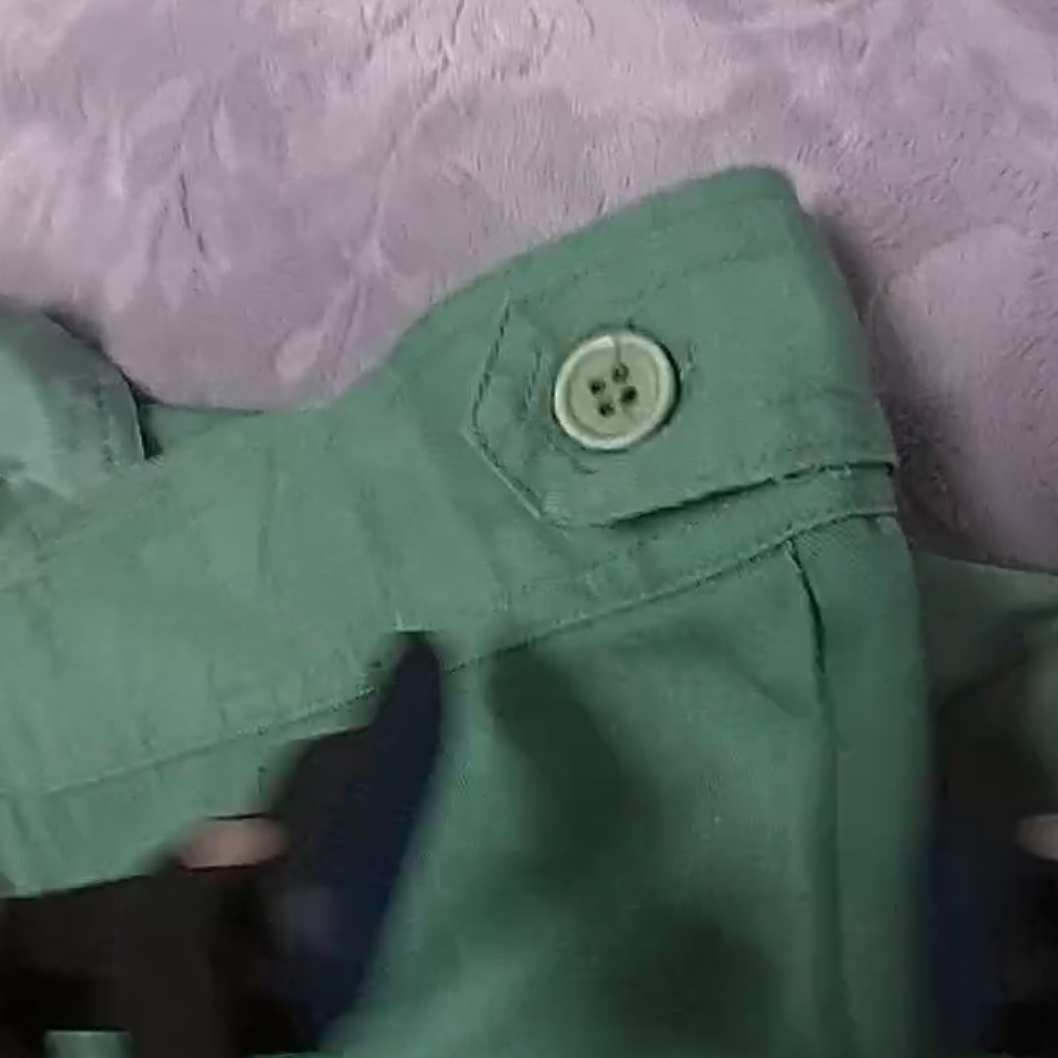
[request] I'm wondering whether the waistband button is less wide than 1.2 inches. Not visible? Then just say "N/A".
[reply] Yep
